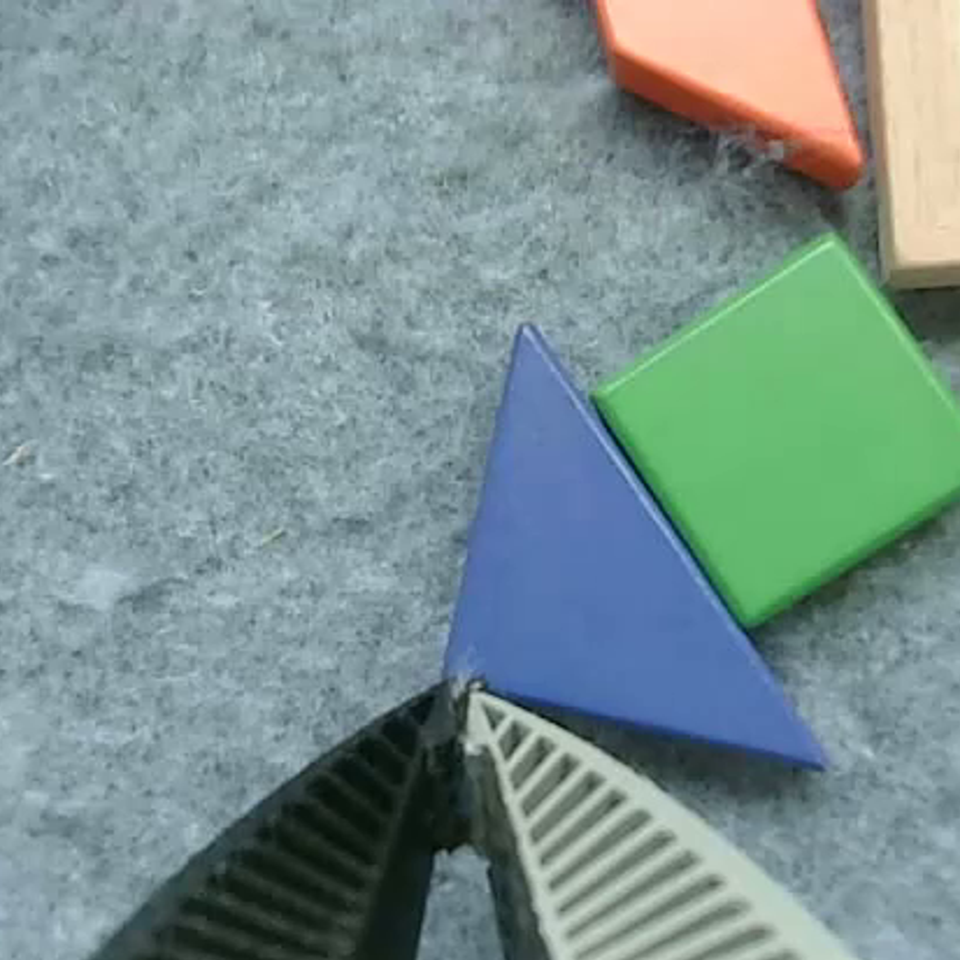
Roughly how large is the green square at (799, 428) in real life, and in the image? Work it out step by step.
Actual size ≈ 3.4 cm
Edges: (670, 515), (917, 349)
Size in the image = sqrt((917 - 670)^2 + (515 - 349)^2) = 298 px
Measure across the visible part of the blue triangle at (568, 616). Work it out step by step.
Actual size ≈ 2.9 cm
Edges: (480, 677), (679, 541)
Size in the image = sqrt((679 - 480)^2 + (677 - 541)^2) = 241 px
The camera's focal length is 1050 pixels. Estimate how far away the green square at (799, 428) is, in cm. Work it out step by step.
Distance from the camera = focal length * actual size / size in the image = 1050 * 3.4 / 298 = 12.0 cm
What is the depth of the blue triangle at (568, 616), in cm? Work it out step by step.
Distance from the camera = focal length * actual size / size in the image = 1050 * 2.9 / 241 = 12.6 cm
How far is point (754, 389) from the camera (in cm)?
12.5
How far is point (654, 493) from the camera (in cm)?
12.6
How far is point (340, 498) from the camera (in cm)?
14.3
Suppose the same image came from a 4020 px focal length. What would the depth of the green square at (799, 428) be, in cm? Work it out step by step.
Distance from the camera = focal length * actual size / size in the image = 4020 * 3.4 / 298 = 45.9 cm
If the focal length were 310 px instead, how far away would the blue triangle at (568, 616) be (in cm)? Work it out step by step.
Distance from the camera = focal length * actual size / size in the image = 310 * 2.9 / 241 = 3.7 cm
